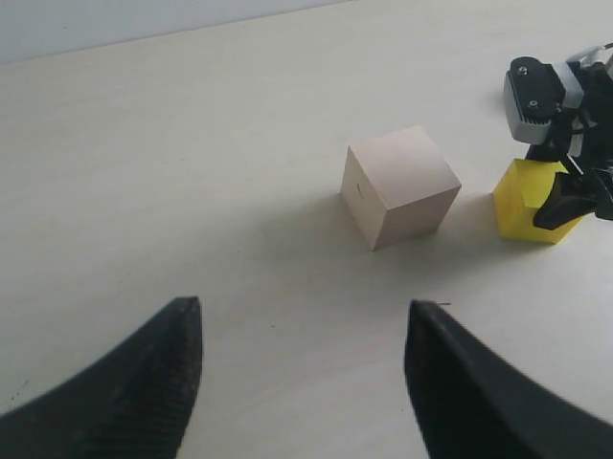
Prompt: Depth to the large pale wooden cube, please. (in centimeters) Answer in a sentence. Write "can't see it" for anything that's not in the picture.
Response: It's 42.6 cm away.

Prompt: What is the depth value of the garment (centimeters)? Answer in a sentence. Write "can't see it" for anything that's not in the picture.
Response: can't see it

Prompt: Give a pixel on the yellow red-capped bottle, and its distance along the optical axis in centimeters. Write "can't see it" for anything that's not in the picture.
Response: can't see it

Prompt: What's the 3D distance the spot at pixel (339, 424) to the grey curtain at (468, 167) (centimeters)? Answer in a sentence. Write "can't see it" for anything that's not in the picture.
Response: can't see it

Prompt: Find a bright yellow cube. Give the pixel, then the depth in centimeters. Write "can't see it" for anything that's not in the picture.
Response: (519, 203), 45.5 cm

